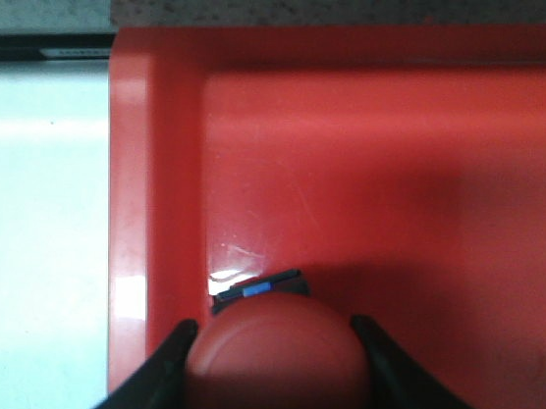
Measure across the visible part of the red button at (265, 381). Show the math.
Actual span ~ 3.5 cm
Opposite edges: (186, 381), (368, 381)
Apparent span = 368 - 186 = 182 px
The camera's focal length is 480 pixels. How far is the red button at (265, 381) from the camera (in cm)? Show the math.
Depth = focal length * actual span / apparent span = 480 * 3.5 / 182 = 9.2 cm
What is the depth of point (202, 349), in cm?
9.3
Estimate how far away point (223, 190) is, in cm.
17.4
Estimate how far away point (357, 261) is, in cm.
17.4
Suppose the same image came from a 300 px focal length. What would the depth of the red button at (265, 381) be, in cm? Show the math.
Depth = focal length * actual span / apparent span = 300 * 3.5 / 182 = 5.8 cm
